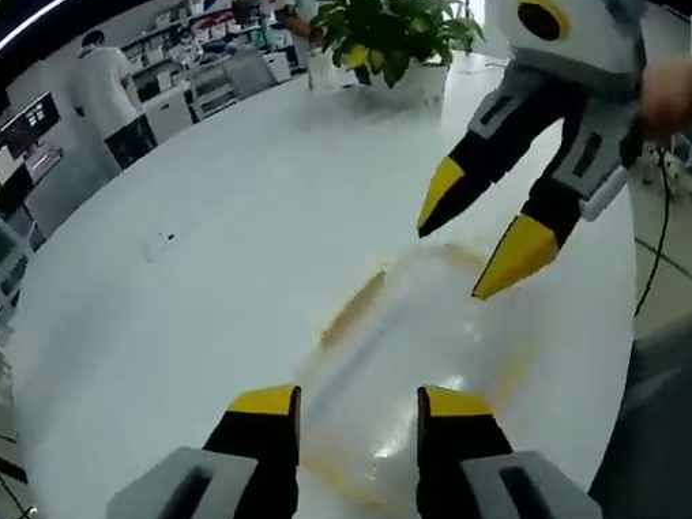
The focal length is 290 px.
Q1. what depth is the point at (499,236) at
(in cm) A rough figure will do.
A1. Roughly 30 cm.

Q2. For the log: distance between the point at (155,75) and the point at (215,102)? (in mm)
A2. My estimate is 2653 mm.

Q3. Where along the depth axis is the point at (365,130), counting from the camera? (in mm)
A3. Maybe 541 mm.

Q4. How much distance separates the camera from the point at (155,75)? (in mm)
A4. Close to 3363 mm.

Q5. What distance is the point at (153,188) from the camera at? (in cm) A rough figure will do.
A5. Maybe 54 cm.

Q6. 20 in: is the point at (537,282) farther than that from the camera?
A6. no

